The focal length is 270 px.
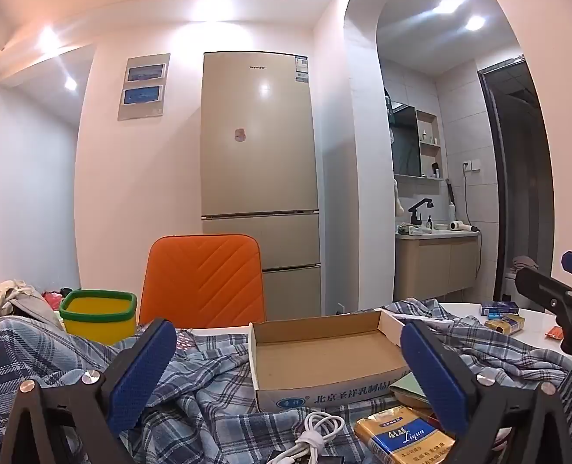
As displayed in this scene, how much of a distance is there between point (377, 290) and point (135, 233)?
1470mm

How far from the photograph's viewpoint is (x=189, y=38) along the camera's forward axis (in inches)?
57.17

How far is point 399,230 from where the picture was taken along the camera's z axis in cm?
150.2

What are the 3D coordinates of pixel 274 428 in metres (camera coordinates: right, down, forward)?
(-0.012, 0.193, 0.212)

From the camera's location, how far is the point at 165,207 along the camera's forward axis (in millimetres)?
1506

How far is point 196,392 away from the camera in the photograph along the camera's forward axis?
27.3cm

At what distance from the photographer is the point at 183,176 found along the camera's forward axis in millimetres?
1524

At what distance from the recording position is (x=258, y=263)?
2.247ft

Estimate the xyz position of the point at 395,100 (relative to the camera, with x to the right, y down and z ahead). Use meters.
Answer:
(0.894, -1.091, 1.881)

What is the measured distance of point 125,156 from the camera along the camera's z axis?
141.9cm

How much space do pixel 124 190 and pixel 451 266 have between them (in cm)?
215.9

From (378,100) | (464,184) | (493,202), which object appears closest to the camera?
(378,100)

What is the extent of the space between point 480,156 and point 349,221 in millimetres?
1338

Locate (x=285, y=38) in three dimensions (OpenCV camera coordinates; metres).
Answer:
(-0.004, -1.459, 1.630)

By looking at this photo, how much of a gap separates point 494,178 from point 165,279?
2177 mm

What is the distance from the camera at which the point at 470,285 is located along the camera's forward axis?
1609 mm

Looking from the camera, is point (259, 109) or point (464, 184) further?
point (464, 184)

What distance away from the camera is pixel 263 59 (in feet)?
3.617

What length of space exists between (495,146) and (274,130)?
1693mm

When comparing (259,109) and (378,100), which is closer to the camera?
(259,109)

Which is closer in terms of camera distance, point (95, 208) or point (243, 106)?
point (243, 106)

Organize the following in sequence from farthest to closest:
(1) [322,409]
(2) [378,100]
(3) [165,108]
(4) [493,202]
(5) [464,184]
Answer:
(5) [464,184] → (4) [493,202] → (3) [165,108] → (2) [378,100] → (1) [322,409]

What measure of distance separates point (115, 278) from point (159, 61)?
149.2 centimetres
